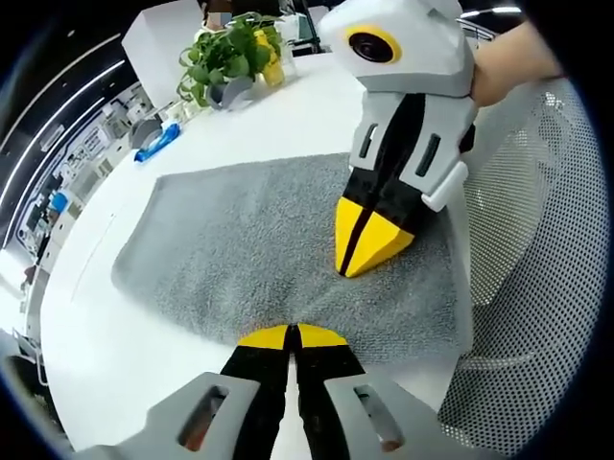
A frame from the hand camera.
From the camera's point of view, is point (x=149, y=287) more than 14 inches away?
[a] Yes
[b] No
[b] No

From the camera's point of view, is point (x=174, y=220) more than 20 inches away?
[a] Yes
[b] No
[b] No

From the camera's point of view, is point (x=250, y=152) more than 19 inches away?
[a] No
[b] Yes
[a] No

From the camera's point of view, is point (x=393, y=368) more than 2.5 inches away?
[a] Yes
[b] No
[a] Yes

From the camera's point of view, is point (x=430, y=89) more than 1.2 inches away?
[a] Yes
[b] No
[a] Yes

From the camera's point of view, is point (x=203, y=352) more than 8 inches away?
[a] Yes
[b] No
[b] No

